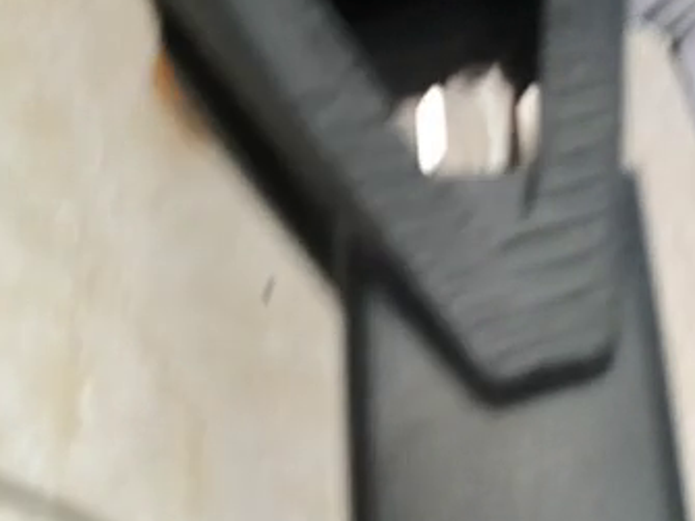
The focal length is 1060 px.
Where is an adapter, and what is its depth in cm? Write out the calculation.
Location: (515, 484)
Edge pixels: (351, 436), (669, 394)
Span in the image = sqrt((669 - 351)^2 + (436 - 394)^2) = 321 px
Physical span: about 3.2 cm
Distance from the camera = focal length * physical span / span in the image = 1060 * 3.2 / 321 = 10.6 cm
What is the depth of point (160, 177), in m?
0.448
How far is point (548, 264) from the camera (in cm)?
10.3
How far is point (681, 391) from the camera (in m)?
0.619
